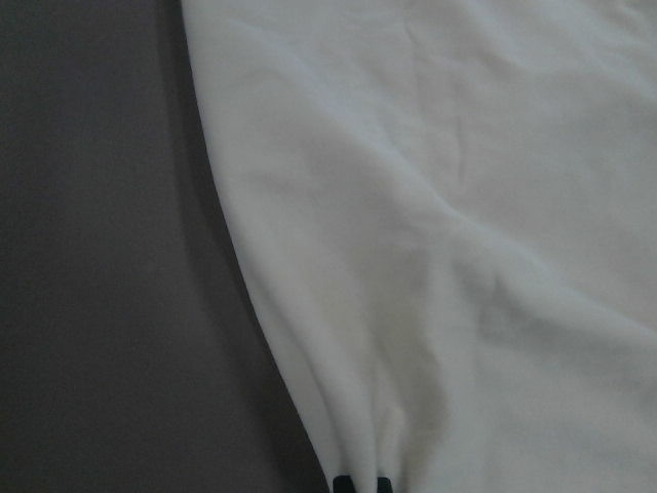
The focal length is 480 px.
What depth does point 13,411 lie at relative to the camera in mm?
143

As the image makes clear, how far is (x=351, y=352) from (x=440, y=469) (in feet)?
0.153

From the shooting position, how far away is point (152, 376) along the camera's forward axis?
0.152 metres

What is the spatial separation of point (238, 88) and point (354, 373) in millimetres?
106

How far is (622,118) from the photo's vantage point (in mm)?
194

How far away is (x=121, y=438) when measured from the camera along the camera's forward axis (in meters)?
0.147

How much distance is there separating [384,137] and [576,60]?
0.091 metres

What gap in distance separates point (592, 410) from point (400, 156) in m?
0.116

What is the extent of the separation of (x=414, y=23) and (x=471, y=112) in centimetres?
4.2

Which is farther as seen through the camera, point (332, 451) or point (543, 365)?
point (543, 365)

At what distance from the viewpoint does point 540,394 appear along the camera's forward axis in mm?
171

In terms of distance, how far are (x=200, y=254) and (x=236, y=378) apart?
43mm

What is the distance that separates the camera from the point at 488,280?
169mm

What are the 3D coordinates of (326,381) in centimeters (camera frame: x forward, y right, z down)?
(15.2, -0.1, 4.2)

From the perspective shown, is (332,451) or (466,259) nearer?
(332,451)

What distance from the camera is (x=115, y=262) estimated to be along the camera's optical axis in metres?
0.154

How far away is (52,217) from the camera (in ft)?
0.501

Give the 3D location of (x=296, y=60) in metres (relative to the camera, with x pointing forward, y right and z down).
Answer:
(0.175, -0.012, -0.070)

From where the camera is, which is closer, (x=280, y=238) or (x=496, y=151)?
(x=280, y=238)

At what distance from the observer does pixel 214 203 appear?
16.3 centimetres

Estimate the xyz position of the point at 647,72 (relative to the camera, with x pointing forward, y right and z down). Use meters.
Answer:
(0.198, 0.133, -0.074)
